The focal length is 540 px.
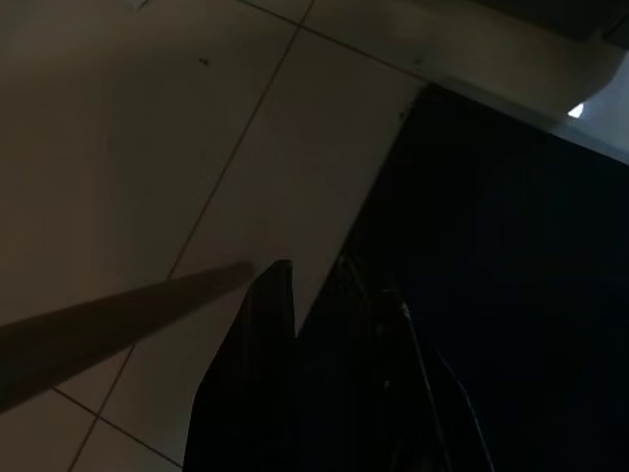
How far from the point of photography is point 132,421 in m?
0.756

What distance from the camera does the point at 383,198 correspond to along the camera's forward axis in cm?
75.9

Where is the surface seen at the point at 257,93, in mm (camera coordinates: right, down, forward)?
(-85, -212, 794)

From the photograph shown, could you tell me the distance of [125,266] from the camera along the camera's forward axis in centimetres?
78.3

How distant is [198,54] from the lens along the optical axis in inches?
31.79

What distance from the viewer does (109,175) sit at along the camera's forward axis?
802 mm

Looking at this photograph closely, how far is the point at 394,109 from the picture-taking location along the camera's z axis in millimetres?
773

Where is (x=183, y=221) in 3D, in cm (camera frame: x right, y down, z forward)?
(-19.2, -2.2, 78.2)

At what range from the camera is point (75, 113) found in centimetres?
81.5

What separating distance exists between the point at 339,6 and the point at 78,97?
424 mm

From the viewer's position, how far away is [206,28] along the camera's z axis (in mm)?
810

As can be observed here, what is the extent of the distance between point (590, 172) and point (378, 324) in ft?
2.448

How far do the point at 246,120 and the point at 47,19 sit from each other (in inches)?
14.68

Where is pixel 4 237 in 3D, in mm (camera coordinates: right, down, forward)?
(-480, 2, 806)

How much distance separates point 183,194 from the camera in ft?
2.581

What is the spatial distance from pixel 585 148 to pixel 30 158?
31.86 inches

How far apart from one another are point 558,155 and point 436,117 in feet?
0.556

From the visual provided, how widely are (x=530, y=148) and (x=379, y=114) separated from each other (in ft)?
0.686
